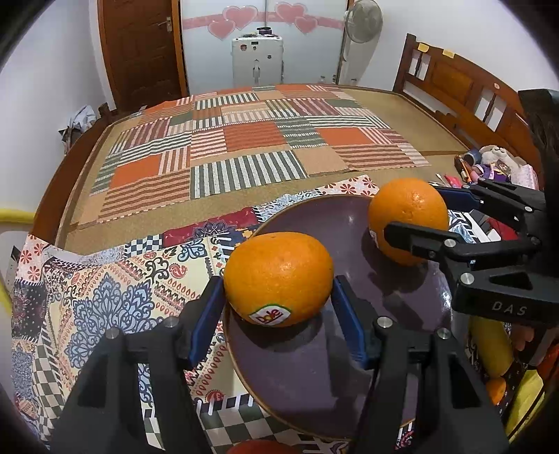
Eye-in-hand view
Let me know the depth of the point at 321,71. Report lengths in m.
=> 1.65
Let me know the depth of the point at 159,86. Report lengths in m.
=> 1.72
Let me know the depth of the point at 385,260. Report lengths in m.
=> 0.16
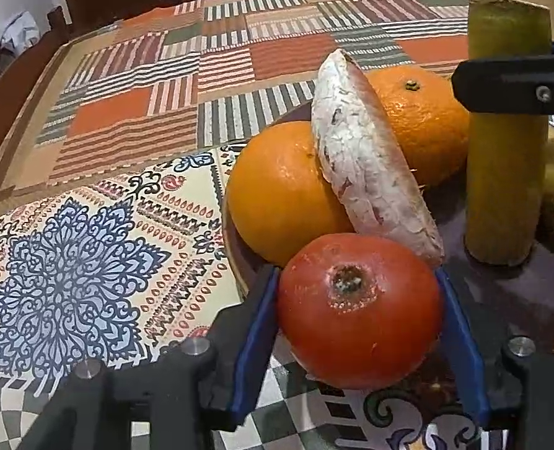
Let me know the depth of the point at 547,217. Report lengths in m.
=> 0.14
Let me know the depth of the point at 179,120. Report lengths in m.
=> 0.61
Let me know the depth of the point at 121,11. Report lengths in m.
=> 2.17
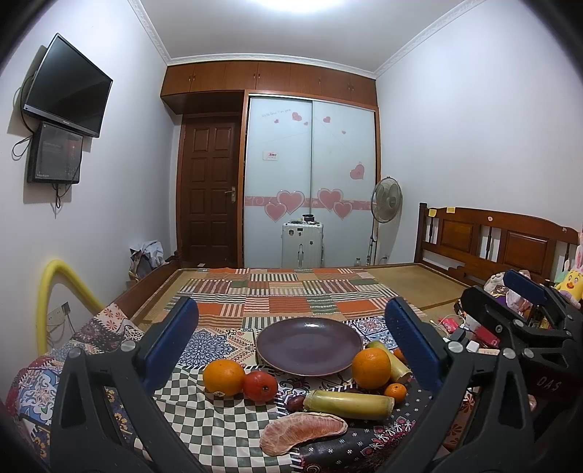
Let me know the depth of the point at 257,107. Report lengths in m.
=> 2.11
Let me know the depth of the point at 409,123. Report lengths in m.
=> 1.73
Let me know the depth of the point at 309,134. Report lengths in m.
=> 2.22
